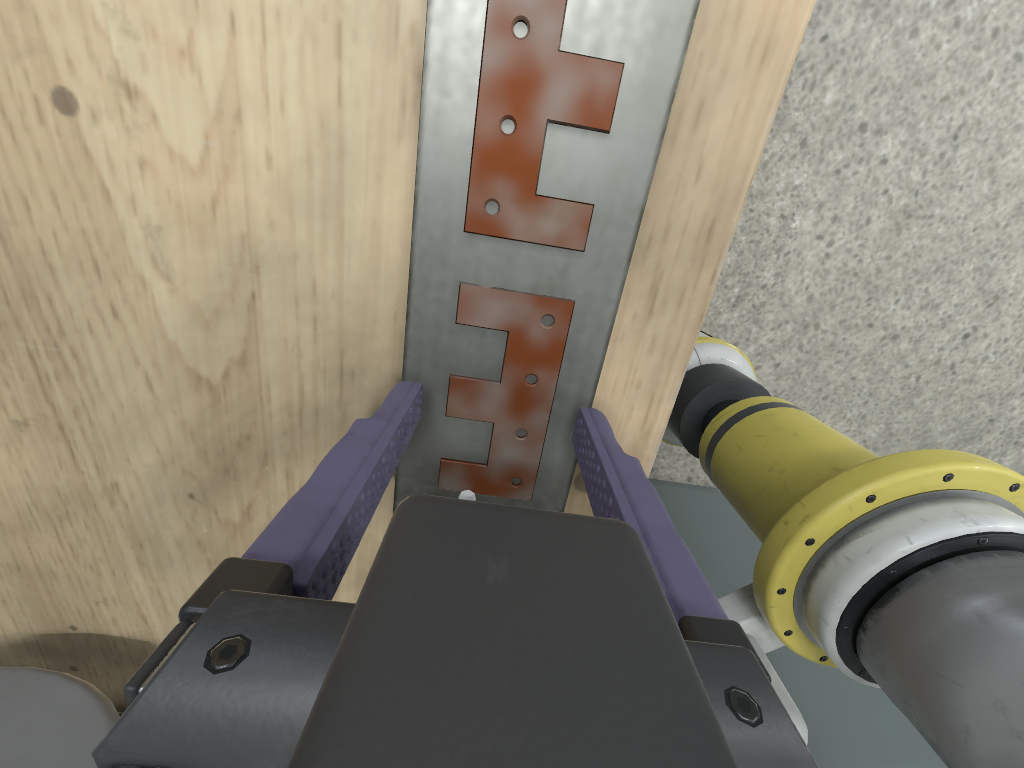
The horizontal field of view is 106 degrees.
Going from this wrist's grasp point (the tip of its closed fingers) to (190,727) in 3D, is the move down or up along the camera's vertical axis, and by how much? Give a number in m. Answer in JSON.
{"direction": "down", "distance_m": 0.024}

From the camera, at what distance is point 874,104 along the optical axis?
2.918 ft

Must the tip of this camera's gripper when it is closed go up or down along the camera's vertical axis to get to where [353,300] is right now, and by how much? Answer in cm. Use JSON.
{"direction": "up", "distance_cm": 4.7}

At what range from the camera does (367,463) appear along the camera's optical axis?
0.106 metres

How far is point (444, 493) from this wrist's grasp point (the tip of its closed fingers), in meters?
0.056

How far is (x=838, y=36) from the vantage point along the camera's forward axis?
0.844 m

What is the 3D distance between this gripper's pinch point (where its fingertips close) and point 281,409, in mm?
101

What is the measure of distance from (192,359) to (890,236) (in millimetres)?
1434

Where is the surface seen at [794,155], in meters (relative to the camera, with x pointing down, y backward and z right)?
(-0.549, -0.927, 0.678)

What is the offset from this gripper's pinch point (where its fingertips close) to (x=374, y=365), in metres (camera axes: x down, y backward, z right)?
(-0.021, -0.001, -0.055)

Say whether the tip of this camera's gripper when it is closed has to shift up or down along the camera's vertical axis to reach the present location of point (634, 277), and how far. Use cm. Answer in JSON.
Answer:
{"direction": "up", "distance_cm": 5.5}

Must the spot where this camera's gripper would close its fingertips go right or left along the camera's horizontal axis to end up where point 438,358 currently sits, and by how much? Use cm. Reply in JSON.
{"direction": "left", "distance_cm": 2.6}

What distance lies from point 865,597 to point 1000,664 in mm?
49

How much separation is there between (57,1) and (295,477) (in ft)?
0.611

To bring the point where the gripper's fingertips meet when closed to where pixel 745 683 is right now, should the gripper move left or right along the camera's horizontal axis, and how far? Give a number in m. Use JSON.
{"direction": "right", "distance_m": 0.039}

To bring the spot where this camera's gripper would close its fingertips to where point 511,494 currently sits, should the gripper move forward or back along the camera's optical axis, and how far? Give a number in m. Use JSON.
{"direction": "forward", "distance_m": 0.022}

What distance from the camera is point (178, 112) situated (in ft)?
0.444

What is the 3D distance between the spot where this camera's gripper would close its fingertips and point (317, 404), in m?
0.084

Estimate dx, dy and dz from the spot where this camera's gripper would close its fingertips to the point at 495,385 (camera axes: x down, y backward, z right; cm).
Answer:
(-1.2, -0.1, -0.2)

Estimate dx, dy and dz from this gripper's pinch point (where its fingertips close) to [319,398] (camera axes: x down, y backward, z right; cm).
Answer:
(-0.6, -0.7, -8.2)
